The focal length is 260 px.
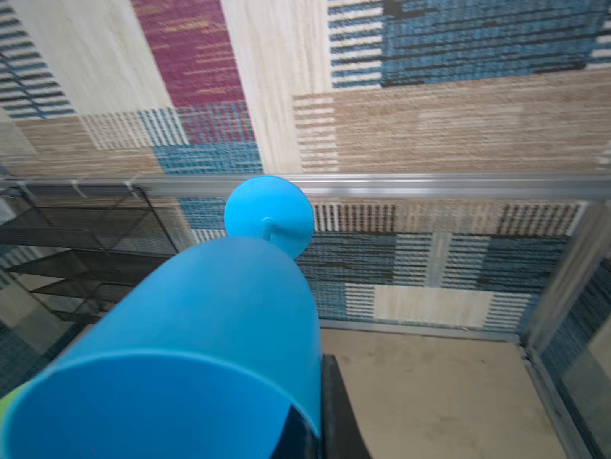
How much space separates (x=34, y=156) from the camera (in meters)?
0.580

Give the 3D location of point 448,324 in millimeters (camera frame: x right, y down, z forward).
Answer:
(352, 217, 616)

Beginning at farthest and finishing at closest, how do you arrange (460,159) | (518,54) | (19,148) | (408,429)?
1. (19,148)
2. (408,429)
3. (460,159)
4. (518,54)

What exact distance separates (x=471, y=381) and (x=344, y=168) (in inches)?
18.69

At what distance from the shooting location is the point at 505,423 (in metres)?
0.449

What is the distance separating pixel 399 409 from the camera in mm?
492

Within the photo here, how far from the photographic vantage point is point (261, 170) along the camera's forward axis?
493 mm

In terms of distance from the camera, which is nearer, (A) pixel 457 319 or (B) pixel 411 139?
(B) pixel 411 139

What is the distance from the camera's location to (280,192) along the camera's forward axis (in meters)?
0.210

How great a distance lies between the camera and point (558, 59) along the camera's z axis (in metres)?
0.307

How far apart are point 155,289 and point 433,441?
56.5cm

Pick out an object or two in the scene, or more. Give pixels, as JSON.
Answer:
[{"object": "blue wine glass", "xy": [194, 337]}]

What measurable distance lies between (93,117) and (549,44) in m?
0.718

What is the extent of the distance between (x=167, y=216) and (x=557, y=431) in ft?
2.827

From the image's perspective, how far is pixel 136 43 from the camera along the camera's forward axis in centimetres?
40.1

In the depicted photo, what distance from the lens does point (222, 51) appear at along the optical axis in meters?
0.383

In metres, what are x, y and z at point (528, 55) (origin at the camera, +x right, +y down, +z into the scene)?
(0.285, -0.208, 0.312)

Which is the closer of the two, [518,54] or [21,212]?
[518,54]
